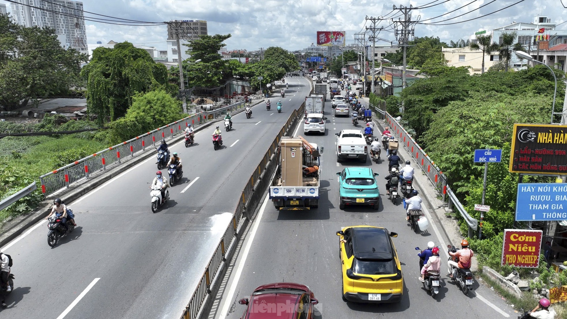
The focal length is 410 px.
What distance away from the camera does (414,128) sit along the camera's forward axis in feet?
108

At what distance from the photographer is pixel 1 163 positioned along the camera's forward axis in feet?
82.2

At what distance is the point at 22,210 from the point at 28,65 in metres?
44.6

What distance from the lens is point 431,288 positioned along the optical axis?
9.90m

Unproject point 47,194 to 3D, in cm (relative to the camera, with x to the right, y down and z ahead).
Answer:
(-921, 138, 1595)

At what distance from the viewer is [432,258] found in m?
9.77

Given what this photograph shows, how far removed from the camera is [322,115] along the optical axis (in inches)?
1320

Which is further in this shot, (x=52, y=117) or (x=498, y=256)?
(x=52, y=117)

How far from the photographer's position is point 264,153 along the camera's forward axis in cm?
2445

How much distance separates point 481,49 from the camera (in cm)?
6500

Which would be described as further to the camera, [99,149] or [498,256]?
[99,149]

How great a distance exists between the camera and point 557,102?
23.2 m

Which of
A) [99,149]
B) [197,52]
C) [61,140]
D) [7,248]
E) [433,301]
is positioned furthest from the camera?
[197,52]

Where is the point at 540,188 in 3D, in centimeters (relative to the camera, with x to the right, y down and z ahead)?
(694, 78, 1104)

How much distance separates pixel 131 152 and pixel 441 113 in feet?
56.0

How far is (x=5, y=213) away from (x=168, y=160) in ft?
27.2

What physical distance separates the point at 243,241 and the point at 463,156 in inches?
339

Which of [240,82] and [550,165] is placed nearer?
[550,165]

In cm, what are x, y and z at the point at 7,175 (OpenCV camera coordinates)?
(-1094, 63, 1619)

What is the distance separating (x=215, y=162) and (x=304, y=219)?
9.21m

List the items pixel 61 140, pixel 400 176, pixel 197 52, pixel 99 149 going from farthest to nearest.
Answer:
pixel 197 52, pixel 61 140, pixel 99 149, pixel 400 176

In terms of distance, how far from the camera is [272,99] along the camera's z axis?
69938 millimetres

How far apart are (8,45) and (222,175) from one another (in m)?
48.1
